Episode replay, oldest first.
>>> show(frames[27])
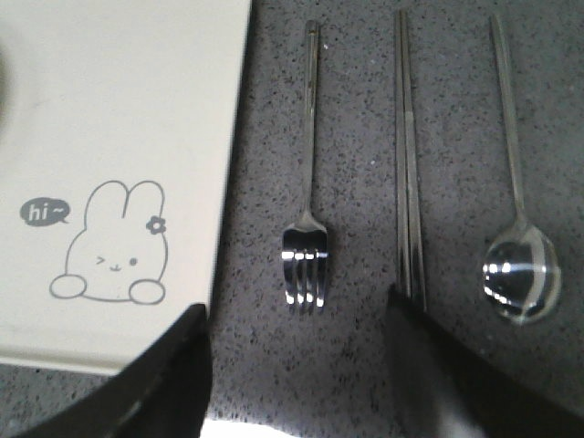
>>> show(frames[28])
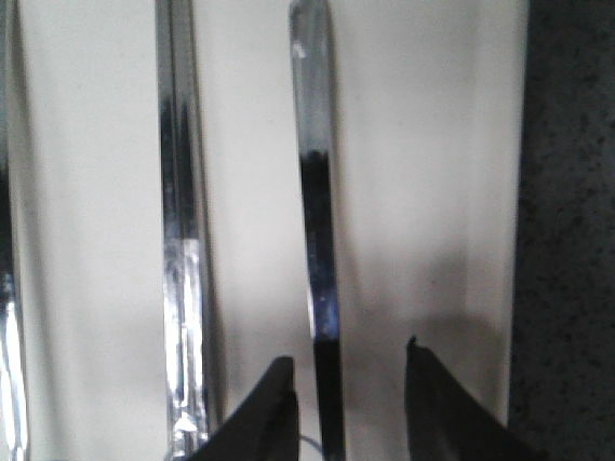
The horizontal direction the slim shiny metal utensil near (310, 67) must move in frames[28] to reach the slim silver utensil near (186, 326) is left.
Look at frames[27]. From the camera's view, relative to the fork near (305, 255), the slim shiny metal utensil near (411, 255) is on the right.
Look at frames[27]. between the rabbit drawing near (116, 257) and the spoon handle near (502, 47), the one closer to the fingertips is the rabbit drawing.
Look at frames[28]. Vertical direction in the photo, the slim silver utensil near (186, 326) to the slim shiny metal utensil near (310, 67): up.
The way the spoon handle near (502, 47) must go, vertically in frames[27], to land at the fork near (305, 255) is down.
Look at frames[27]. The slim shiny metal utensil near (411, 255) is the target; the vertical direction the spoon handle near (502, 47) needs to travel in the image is down.
